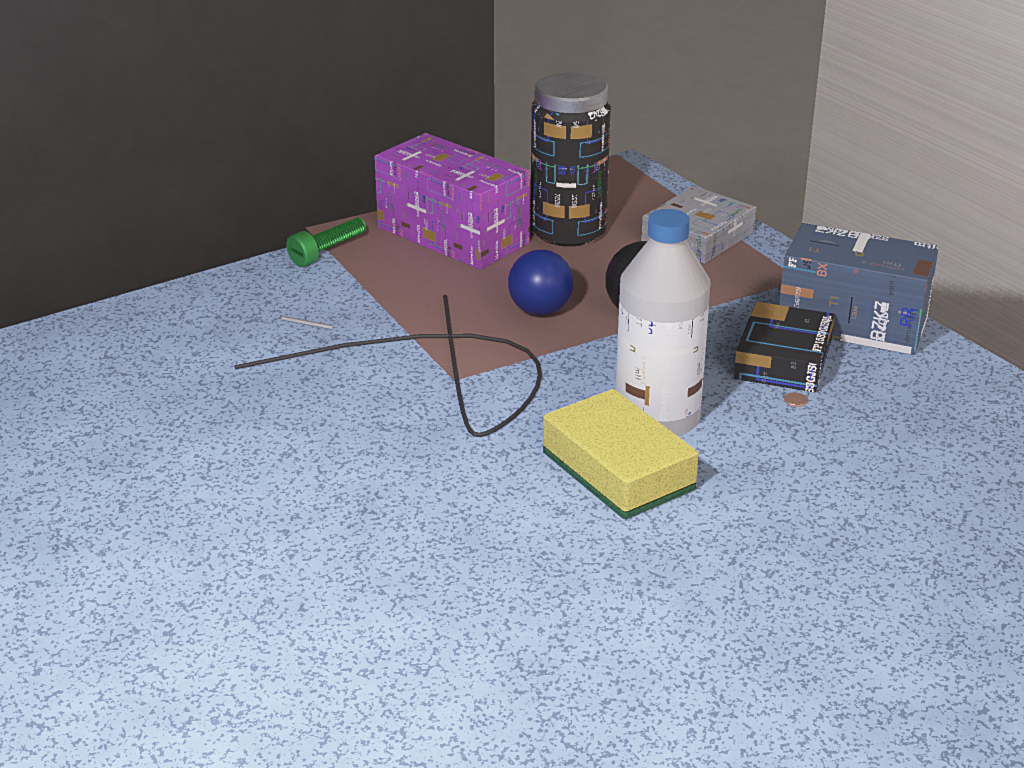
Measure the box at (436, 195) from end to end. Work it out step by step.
Physical size ≈ 15.2 cm
Edges: (375, 173), (528, 228)
Apparent size = √((528 − 375)² + (228 − 173)²) = 163 px
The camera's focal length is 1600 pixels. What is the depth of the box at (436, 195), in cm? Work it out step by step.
Distance from the camera = focal length × physical size / apparent size = 1600 × 15.2 / 163 = 149.2 cm
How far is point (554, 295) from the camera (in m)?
1.352
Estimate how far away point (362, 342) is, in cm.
134.0
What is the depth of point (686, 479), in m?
1.157
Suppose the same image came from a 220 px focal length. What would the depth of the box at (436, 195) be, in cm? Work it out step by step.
Distance from the camera = focal length × physical size / apparent size = 220 × 15.2 / 163 = 20.5 cm
